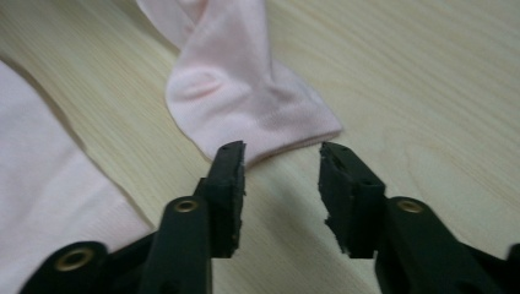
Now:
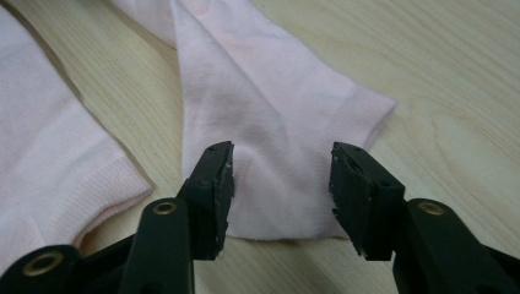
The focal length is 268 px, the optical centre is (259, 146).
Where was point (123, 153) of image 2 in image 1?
[123, 198]
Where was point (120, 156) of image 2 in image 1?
[121, 201]
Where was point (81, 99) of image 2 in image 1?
[84, 149]
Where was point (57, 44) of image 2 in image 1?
[60, 98]
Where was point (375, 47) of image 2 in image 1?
[350, 84]
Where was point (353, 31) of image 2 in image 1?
[330, 70]
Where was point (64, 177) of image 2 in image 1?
[71, 224]
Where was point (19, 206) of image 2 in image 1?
[30, 254]
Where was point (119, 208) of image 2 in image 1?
hidden
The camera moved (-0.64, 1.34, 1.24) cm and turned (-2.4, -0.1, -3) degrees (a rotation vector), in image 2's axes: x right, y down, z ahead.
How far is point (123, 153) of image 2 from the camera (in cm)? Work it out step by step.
Match in image 1: (123, 198)
Lens distortion: small
Without the rotation = (123, 198) rotated by (2.4, 0.1, 3) degrees = (122, 179)
Disparity in y = 179 − 153 = 26 px
Pixels from centre = 179 − 146 = 33 px
Depth = (focal length × move down − pixels from centre × move ahead) ÷ disparity = (268 × 1.34 − 33 × 1.24) ÷ 26 = (359.12 − 40.92) ÷ 26 = 318.2 ÷ 26 = 12.2 cm
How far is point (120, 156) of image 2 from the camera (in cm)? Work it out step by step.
Match in image 1: (121, 201)
Lens distortion: small
Without the rotation = (121, 201) rotated by (2.4, 0.1, 3) degrees = (120, 182)
Disparity in y = 182 − 156 = 26 px
Pixels from centre = 182 − 146 = 36 px
Depth = (focal length × move down − pixels from centre × move ahead) ÷ disparity = (268 × 1.34 − 36 × 1.24) ÷ 26 = (359.12 − 44.64) ÷ 26 = 314.48 ÷ 26 = 12.1 cm
